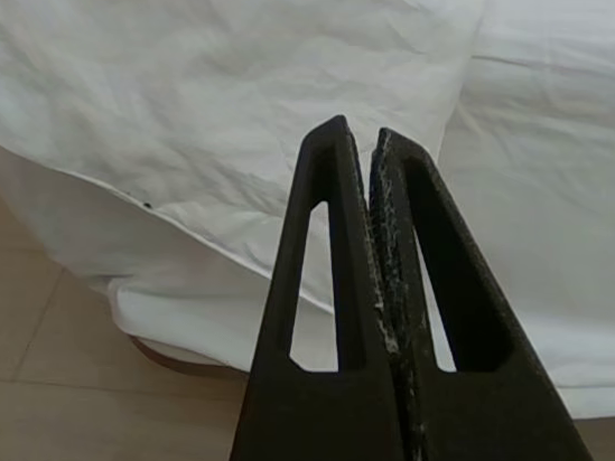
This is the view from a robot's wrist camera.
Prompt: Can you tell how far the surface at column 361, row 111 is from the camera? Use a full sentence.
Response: Looking through the camera, the surface at column 361, row 111 is about 339 mm away.

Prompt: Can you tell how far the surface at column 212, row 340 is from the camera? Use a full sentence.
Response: Looking through the camera, the surface at column 212, row 340 is about 494 mm away.

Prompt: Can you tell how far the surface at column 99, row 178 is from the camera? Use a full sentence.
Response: Looking through the camera, the surface at column 99, row 178 is about 370 mm away.

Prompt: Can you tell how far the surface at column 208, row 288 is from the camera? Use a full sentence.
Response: Looking through the camera, the surface at column 208, row 288 is about 481 mm away.

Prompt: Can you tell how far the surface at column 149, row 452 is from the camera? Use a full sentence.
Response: Looking through the camera, the surface at column 149, row 452 is about 794 mm away.

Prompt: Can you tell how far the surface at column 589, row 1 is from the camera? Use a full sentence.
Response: Looking through the camera, the surface at column 589, row 1 is about 357 mm away.

